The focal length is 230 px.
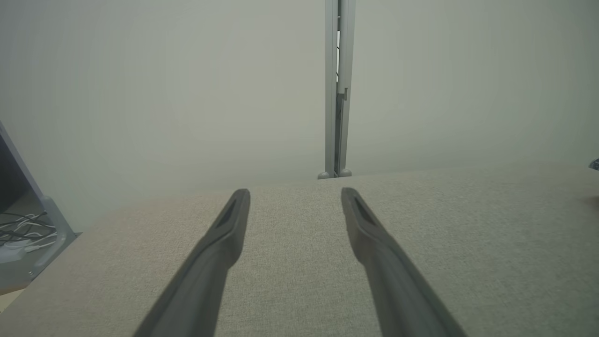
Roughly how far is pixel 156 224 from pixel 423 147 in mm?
778

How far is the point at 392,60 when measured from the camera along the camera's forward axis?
25.09 inches

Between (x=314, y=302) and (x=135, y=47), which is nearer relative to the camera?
(x=314, y=302)

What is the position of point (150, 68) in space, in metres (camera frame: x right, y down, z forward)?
(-0.396, -0.287, 0.597)

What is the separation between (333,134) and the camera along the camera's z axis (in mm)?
723

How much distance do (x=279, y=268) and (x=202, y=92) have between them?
560mm

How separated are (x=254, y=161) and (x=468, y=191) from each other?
1.847 feet

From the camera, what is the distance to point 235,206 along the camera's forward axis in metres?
0.090

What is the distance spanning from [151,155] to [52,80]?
31.3 cm

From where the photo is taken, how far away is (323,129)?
70.9 centimetres

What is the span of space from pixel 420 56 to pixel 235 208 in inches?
29.22

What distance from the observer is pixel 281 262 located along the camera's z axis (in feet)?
0.890

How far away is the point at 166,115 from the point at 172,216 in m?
0.399

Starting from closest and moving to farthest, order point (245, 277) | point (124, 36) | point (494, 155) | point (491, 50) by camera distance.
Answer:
point (245, 277) < point (124, 36) < point (491, 50) < point (494, 155)

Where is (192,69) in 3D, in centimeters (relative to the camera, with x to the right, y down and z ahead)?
(-28.8, -28.4, 60.7)

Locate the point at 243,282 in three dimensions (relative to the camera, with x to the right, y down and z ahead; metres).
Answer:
(-0.063, 0.117, 0.251)

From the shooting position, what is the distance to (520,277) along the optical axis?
23.2 cm

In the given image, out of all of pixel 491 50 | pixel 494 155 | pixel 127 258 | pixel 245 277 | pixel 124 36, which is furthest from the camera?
pixel 494 155

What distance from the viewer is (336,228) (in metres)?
0.321

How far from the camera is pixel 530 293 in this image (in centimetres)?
21.7

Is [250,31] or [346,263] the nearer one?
[346,263]

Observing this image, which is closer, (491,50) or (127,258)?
(127,258)

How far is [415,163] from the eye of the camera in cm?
79.1
